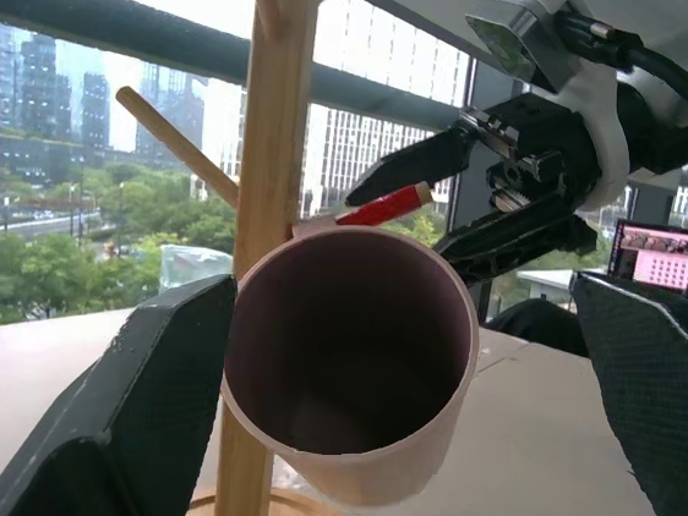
- farther item, the spot at column 563, row 125 vs the spot at column 323, row 245: The spot at column 563, row 125
- camera-to-spot at column 137, row 410 distance: 6.1 centimeters
- camera distance difference the spot at column 528, row 323 vs the spot at column 185, row 470: 80.5 centimeters
- estimated depth of the spot at column 277, row 42: 17.2 centimeters
